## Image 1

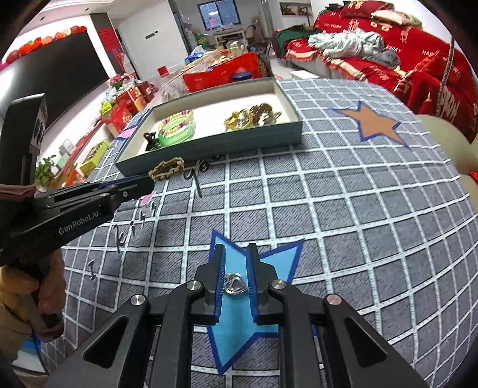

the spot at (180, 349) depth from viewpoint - 4.4 centimetres.
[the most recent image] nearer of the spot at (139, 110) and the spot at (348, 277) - The spot at (348, 277).
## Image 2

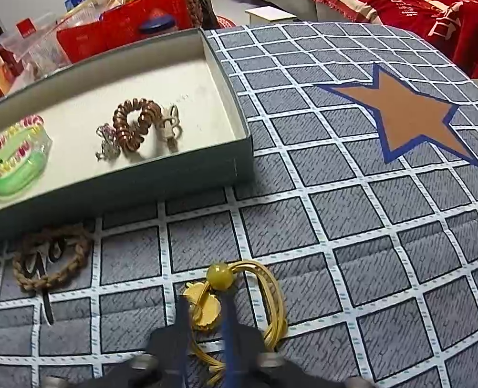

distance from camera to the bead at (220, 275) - 13.6 centimetres.
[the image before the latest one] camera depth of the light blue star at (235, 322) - 12.8 centimetres.
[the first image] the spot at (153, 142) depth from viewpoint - 29.2 centimetres.
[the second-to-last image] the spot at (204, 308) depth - 6.9 centimetres.
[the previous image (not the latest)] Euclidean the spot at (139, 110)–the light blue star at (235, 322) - 276.2 centimetres.
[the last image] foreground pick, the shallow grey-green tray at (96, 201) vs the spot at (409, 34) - The shallow grey-green tray at (96, 201).
